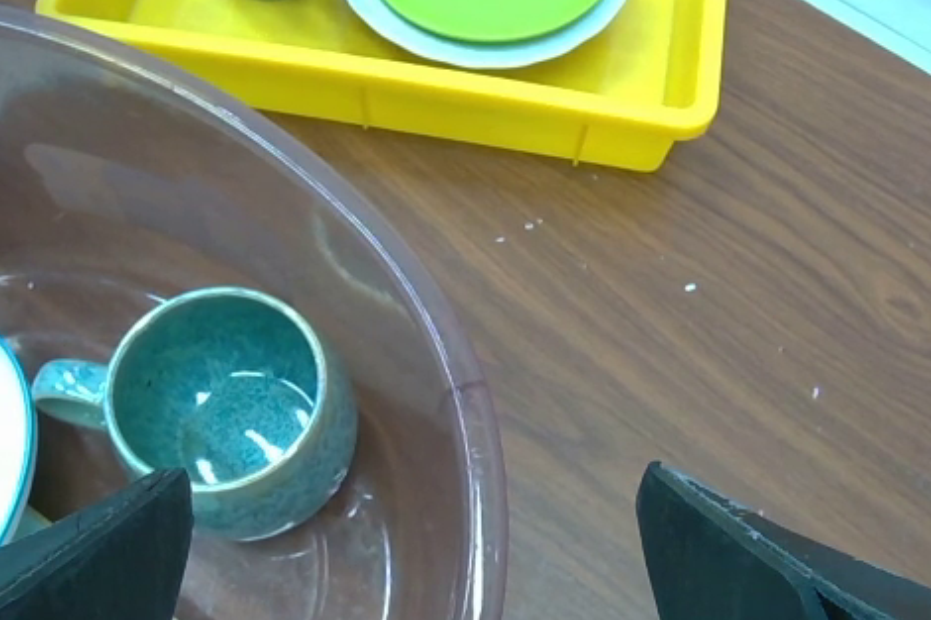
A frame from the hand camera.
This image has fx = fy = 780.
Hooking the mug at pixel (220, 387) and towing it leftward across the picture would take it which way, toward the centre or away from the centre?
Away from the centre.
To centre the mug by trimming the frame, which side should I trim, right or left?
Right.
